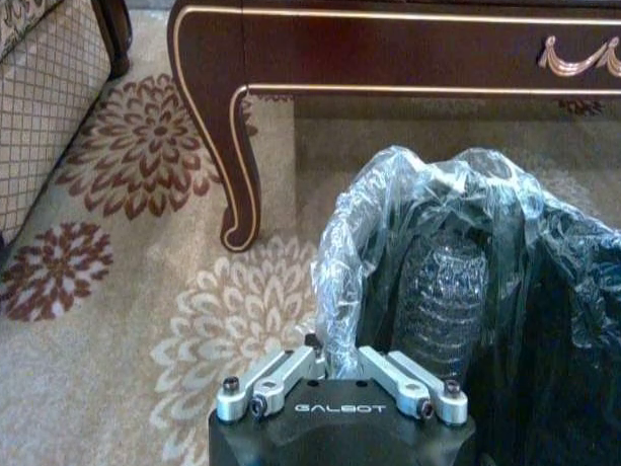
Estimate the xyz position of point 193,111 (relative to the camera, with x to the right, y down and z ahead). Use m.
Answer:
(-0.204, -0.160, 0.576)

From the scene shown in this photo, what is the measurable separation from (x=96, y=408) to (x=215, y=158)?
0.393m

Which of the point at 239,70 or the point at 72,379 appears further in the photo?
the point at 72,379

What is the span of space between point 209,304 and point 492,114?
104.5 centimetres

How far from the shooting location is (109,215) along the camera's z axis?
819 mm

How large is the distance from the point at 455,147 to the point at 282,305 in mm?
688

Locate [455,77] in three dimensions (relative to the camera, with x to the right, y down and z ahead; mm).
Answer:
(251, -203, 565)

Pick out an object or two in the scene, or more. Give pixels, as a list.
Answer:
- clear plastic bottle (441, 292)

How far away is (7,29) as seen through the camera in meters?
0.637

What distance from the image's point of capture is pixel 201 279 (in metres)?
0.728

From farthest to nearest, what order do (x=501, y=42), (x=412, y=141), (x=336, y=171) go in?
(x=412, y=141)
(x=336, y=171)
(x=501, y=42)

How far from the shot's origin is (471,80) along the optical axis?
0.569 metres

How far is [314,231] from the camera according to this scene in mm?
814

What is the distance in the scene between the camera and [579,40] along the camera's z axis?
21.35 inches

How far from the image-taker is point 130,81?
1147 millimetres

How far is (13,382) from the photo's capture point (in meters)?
0.596

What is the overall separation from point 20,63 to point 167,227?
0.397 meters
